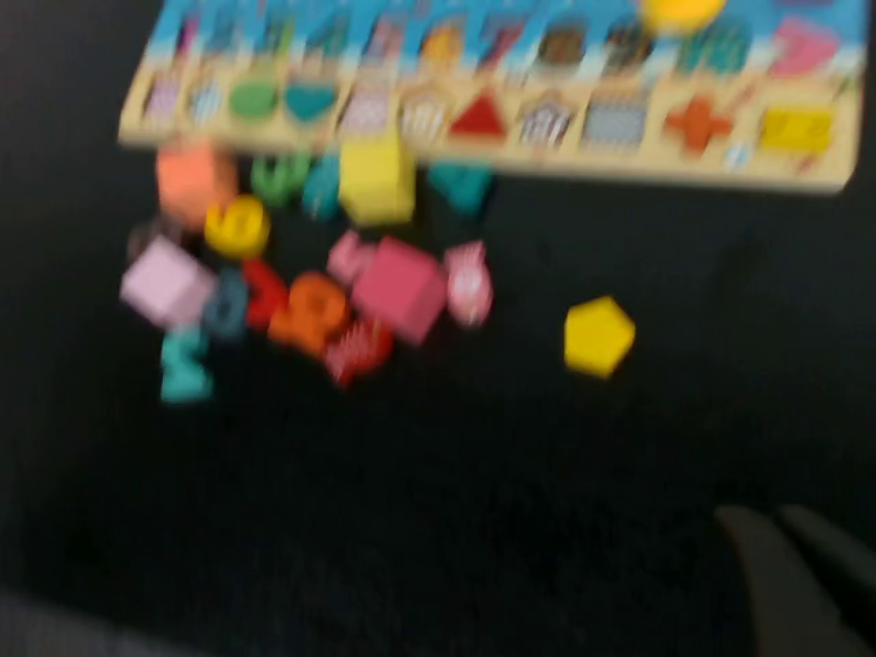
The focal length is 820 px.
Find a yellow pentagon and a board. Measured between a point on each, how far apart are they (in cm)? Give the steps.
Yellow pentagon: at (600, 331), depth ≈ 41.7 cm
Board: at (555, 88), depth ≈ 46.6 cm
Difference across the image ≈ 13.8 cm
Depth difference = 46.6 - 41.7 = 4.9 cm
Straight-line distance = sqrt(difference across the image^2 + depth difference^2) = sqrt(13.8^2 + 4.9^2) = 14.6 cm
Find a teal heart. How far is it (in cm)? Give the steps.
Position in the image: (308, 101)
Edges: (286, 104), (333, 104)
Apparent size = 333 - 286 = 47 px
Actual size ≈ 3.0 cm
Distance from the camera = focal length * actual size / apparent size = 820 * 3.0 / 47 = 52.3 cm
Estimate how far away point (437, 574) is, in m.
0.402
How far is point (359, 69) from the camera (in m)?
0.507
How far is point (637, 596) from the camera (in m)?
0.377
